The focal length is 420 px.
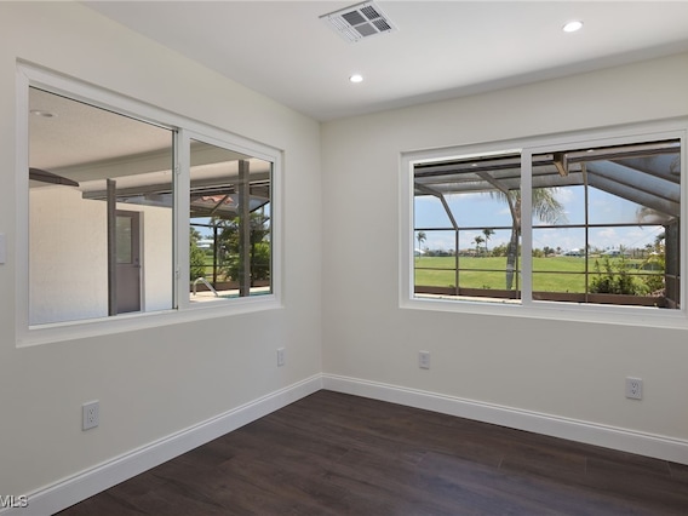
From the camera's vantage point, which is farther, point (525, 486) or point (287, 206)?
point (287, 206)

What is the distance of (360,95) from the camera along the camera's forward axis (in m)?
3.36

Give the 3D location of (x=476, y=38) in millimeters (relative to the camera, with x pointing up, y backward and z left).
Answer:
(1294, -2495, -778)

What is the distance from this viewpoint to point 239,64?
110 inches

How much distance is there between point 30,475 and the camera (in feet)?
6.37

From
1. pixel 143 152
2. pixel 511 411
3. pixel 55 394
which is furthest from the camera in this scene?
pixel 511 411

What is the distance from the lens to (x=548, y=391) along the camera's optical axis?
3071mm

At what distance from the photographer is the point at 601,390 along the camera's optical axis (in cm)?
290

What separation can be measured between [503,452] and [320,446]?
1.19 m

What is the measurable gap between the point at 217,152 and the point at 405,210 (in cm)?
165

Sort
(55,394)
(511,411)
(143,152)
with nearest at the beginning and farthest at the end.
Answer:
(55,394) < (143,152) < (511,411)

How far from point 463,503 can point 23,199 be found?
8.74 feet

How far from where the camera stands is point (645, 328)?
110 inches

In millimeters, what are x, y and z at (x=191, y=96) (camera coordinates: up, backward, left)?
(1071, -2752, 1009)

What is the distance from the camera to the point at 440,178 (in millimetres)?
3681

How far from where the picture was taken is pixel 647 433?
2.76m

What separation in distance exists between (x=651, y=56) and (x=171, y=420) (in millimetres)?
3813

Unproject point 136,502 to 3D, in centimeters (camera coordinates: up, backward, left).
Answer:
(-126, -213, 107)

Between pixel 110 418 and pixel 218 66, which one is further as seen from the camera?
pixel 218 66

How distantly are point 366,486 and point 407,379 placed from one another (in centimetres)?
138

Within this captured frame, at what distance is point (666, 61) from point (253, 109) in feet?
9.22

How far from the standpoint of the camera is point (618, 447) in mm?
2825

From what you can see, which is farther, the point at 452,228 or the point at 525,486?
the point at 452,228
